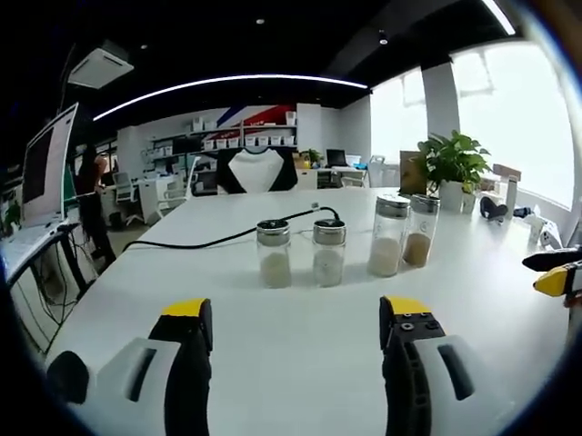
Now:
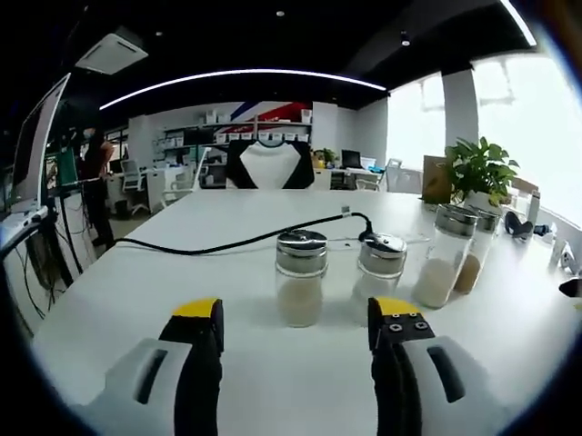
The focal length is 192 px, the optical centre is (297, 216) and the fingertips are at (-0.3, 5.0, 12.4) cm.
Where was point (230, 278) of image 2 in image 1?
[227, 261]
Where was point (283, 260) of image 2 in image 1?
[262, 238]
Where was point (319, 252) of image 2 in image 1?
[283, 230]
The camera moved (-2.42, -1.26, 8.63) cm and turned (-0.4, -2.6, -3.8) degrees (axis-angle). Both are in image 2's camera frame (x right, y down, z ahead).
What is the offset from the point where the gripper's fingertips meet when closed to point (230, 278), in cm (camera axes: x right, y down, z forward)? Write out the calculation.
Same point in image 1: (227, 261)
Lens distortion: too large to triangulate
Estimated depth ≈ 24.1 cm
Right of the camera ≈ -9.1 cm
Down from the camera ≈ 8.5 cm
Offset = (right, down, depth) − fingertips = (-9.1, 8.5, 24.1) − (-0.3, 5.0, 12.4) = (-8.8, 3.5, 11.7) cm
Between the fingers? no
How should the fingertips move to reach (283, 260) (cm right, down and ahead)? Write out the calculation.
Same point in image 1: (262, 238)
Lens distortion: small
Without the rotation = (262, 238) rotated by (0.4, 2.6, 3.8) degrees = (270, 234)
Disparity in y = 234 − 260 = -26 px
Pixels from centre = 234 − 216 = 18 px
Depth = (focal length × move down − pixels from centre × move ahead) ÷ disparity = (192 × (-1.26) − 18 × 8.63) ÷ (-26) = (-241.92 − 155.34) ÷ (-26) = -397.26 ÷ (-26) = 15.3 cm
Right of the camera = (x − centre x) × depth ÷ focal length = (283 − 297) × 15.3 ÷ 192 = -1.1 cm
Down from the camera = (y − centre y) × depth ÷ focal length = (260 − 216) × 15.3 ÷ 192 = 3.5 cm
Offset = (right, down, depth) − fingertips = (-1.1, 3.5, 15.3) − (-0.3, 5.0, 12.4) = (-0.8, -1.5, 2.9) cm
Between the fingers? no
